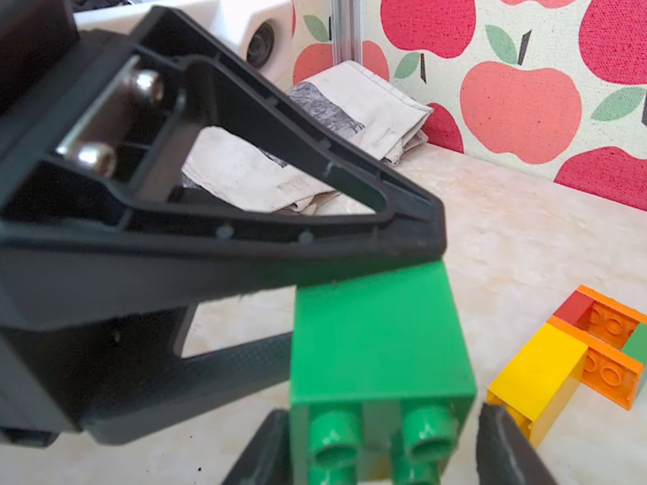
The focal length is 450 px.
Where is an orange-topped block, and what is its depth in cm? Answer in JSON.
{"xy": [633, 358], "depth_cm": 30.3}
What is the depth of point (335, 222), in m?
0.104
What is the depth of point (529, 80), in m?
0.613
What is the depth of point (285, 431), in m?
0.091
